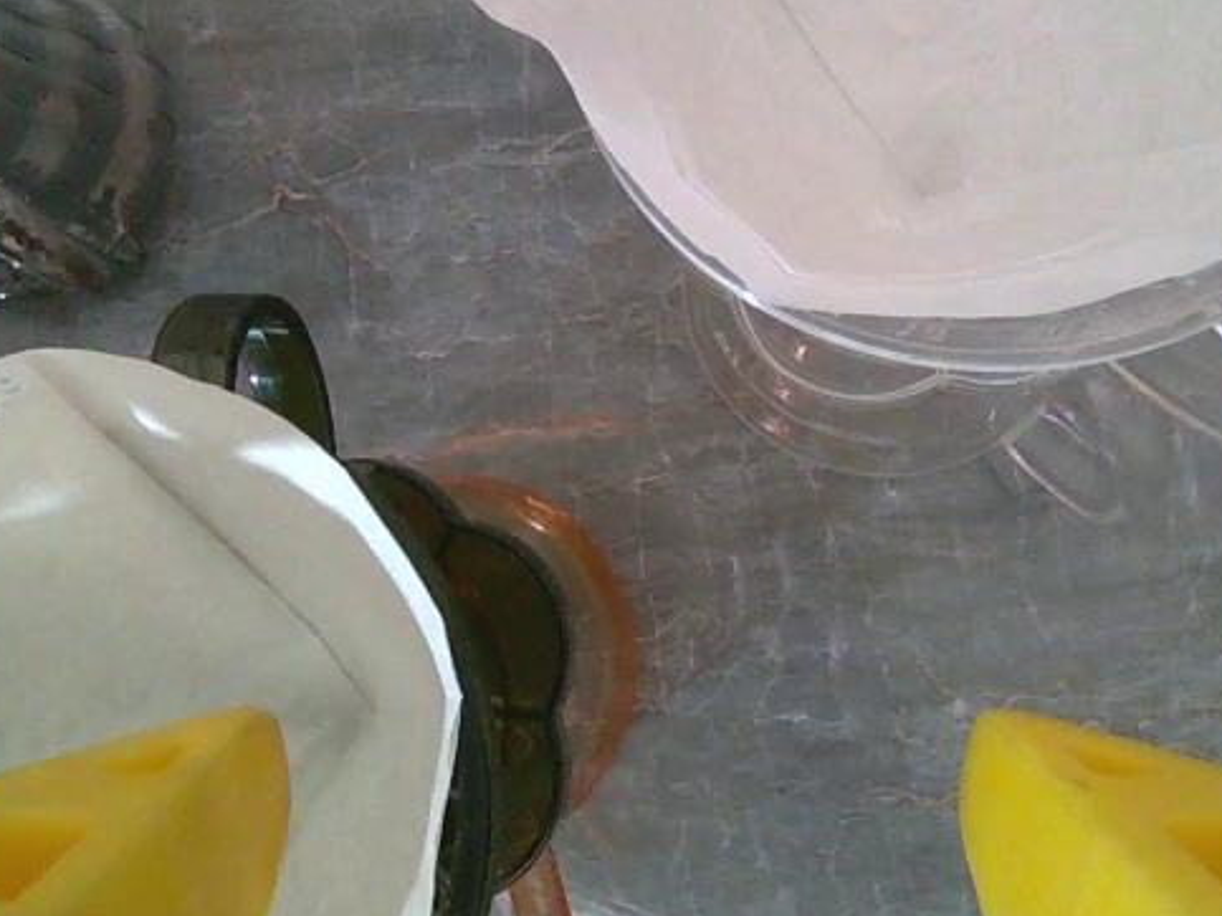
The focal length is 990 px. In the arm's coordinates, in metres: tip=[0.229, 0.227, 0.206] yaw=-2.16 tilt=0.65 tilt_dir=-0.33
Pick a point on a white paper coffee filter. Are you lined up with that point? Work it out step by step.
White paper coffee filter: at (957, 51)
Going straight down, the gripper lands at: (757, 625)
Offset right in the picture ≈ 0.045 m
Offset up in the picture ≈ 0.105 m
Picture right, in the arm's axes = (cos(yaw), sin(yaw)) = (cos(-2.16), sin(-2.16)) = (-0.556, -0.831)
Picture up, in the arm's axes = (-sin(yaw), cos(yaw)) = (0.831, -0.556)
Move = offset right · picture right + offset up · picture up = 0.045 · (-0.556, -0.831) + 0.105 · (0.831, -0.556) = (0.062, -0.096) m
New position = tip + move = (0.229, 0.227) + (0.062, -0.096) = (0.291, 0.131) m
Distance to move = √(0.062² + (-0.096)²) = 0.114 m
Lined up (within 0.02 m)? 0.114 ≥ 0.02, so no
